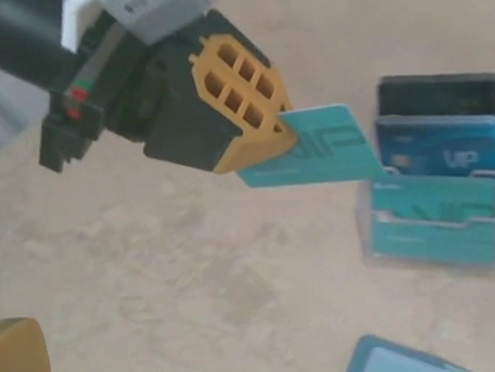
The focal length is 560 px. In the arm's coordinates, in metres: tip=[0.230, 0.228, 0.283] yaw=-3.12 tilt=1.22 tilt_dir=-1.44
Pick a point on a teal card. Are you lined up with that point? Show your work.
Teal card: at (331, 152)
Spot straight below the gripper: below the image
Gap right in the image ≈ -0.032 m
Gap up in the image ≈ 0.144 m
Image right, in the arm's axes = (cos(yaw), sin(yaw)) = (cos(-3.12), sin(-3.12)) = (-1.000, -0.022)
Image up, in the arm's axes = (-sin(yaw), cos(yaw)) = (0.022, -1.000)
Move = gap right · image right + gap up · image up = -0.032 · (-1.000, -0.022) + 0.144 · (0.022, -1.000) = (0.035, -0.143) m
Goal = tip + move = (0.230, 0.228) + (0.035, -0.143) = (0.265, 0.085) m
Length of the move = √(0.035² + (-0.143)²) = 0.147 m
Lined up (within 0.02 m)? 0.147 ≥ 0.02, so no
